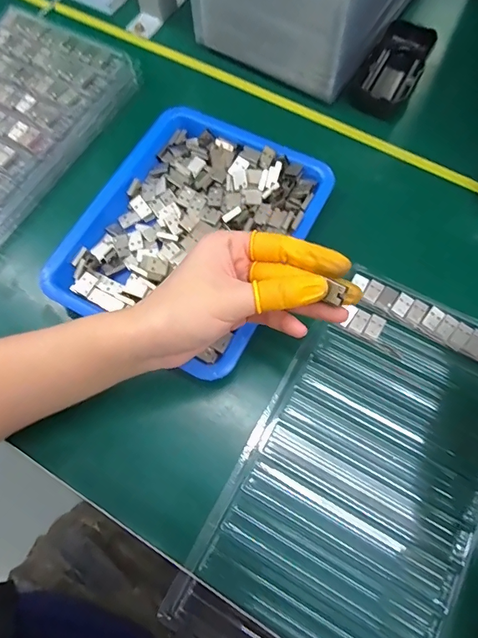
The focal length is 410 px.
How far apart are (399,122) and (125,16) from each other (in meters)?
0.332

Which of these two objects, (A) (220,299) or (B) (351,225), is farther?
(B) (351,225)

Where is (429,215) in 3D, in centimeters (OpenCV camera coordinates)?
(17.5, -9.5, 38.1)

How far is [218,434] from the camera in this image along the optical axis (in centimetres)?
31.3

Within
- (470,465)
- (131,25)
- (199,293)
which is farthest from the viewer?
(131,25)

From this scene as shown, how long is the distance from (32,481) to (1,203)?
1.785 feet

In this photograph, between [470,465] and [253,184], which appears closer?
[470,465]

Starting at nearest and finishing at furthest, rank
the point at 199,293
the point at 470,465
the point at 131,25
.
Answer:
1. the point at 199,293
2. the point at 470,465
3. the point at 131,25

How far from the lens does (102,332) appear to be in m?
0.254

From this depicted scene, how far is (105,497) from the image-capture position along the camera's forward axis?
0.305 meters

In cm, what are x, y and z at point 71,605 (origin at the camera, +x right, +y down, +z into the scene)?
(-16.1, 27.6, 39.8)

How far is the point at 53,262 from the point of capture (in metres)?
0.334

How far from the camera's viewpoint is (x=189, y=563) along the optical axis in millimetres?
276

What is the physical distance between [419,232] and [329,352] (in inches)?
6.17

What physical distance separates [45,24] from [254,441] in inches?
18.10

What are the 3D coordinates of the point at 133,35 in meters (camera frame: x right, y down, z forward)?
(-0.116, -0.312, 0.455)

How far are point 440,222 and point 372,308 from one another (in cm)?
12.1

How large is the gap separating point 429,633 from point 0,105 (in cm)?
54.1

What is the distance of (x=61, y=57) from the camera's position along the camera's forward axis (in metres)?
0.408

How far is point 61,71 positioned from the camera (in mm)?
402

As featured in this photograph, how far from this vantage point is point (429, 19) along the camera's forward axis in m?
0.454

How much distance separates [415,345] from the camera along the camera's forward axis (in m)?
0.325

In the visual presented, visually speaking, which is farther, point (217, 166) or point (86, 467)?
point (217, 166)
